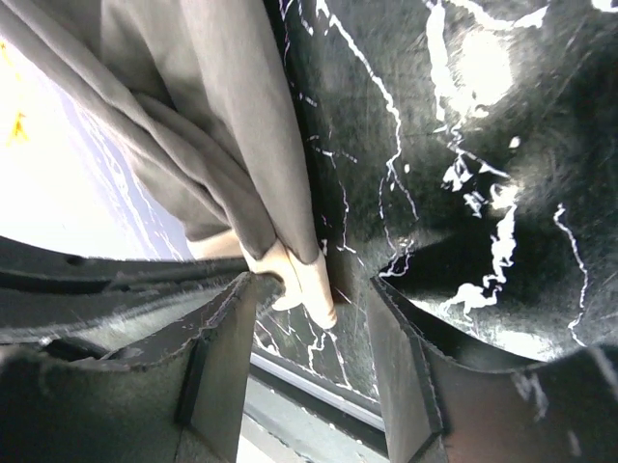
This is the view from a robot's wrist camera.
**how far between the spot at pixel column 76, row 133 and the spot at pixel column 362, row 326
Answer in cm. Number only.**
31.0

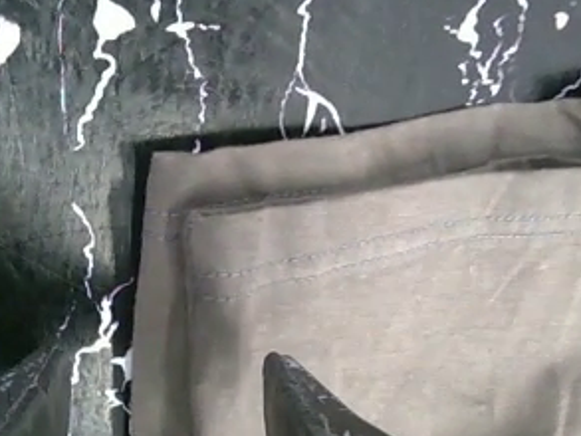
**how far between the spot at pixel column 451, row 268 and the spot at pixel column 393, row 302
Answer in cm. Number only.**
1.8

